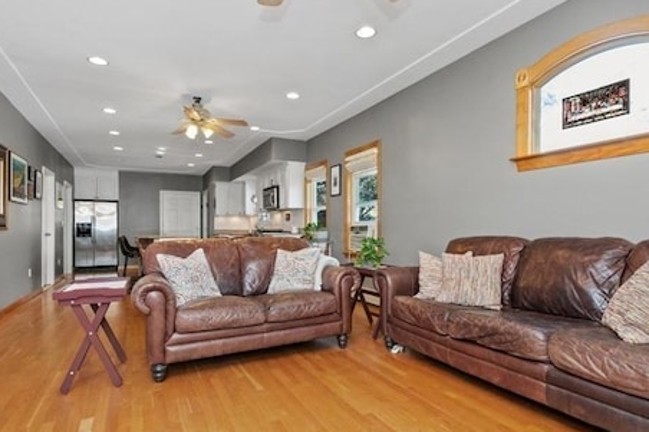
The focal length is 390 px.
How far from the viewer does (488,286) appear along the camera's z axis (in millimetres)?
2800

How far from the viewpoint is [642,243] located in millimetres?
2280

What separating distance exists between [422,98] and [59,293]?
3745mm

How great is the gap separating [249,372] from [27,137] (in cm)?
522

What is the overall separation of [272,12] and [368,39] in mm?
893

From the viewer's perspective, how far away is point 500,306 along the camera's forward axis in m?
2.74

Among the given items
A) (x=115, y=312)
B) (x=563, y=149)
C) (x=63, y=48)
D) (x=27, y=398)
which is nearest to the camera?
(x=27, y=398)

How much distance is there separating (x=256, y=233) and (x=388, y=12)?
5.25m

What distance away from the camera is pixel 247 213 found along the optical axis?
9504 millimetres

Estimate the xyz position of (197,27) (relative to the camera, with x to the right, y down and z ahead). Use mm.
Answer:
(-1019, -1505, 3202)

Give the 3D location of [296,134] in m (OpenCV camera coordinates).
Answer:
(-0.46, -1.35, 6.56)

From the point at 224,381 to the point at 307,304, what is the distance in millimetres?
870

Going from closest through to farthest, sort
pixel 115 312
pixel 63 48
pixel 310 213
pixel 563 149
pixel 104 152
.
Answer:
pixel 563 149
pixel 63 48
pixel 115 312
pixel 310 213
pixel 104 152

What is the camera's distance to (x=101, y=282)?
2.92 meters

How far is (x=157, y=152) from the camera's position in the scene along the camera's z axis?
809 cm

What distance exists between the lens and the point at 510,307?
2.78 metres

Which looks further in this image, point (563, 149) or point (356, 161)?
point (356, 161)

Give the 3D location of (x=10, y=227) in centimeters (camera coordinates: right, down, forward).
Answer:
(-386, 15, 481)

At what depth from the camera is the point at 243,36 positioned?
132 inches

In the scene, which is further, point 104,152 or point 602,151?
point 104,152

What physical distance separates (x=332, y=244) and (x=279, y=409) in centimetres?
390

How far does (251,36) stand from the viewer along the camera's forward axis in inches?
132
